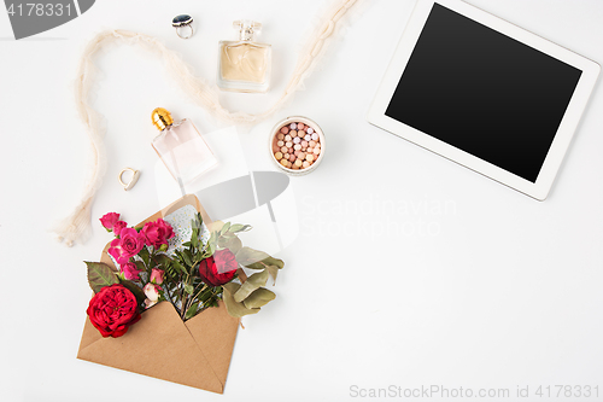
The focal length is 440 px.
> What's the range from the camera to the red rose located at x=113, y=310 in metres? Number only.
0.488
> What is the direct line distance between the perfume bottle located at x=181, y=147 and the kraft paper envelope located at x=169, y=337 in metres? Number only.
0.236
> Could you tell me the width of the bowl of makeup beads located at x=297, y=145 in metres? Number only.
0.067
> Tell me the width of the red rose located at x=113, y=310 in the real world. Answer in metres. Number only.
0.058
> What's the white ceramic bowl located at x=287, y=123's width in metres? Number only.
0.071
